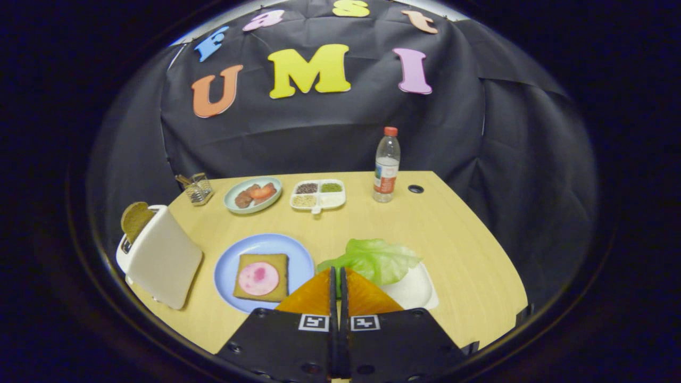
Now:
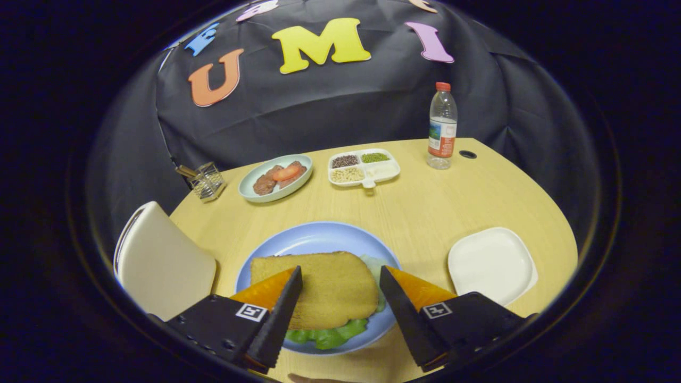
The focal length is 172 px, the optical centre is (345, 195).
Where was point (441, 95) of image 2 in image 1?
[387, 139]
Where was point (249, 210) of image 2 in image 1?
[229, 218]
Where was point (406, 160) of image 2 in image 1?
[355, 192]
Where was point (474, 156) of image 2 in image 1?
[421, 191]
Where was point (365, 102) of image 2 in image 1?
[338, 133]
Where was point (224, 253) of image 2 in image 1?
[208, 247]
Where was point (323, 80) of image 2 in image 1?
[305, 108]
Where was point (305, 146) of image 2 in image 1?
[282, 167]
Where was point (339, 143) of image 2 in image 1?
[310, 169]
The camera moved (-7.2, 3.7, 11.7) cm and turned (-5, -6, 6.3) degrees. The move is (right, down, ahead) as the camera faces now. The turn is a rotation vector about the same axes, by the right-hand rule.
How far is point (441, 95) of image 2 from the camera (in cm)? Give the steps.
In image 1: (387, 139)
Lens distortion: too large to triangulate
Estimated depth ≈ 25.3 cm
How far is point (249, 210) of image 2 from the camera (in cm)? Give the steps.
In image 1: (229, 218)
Lens distortion: too large to triangulate
Estimated depth ≈ 34.3 cm
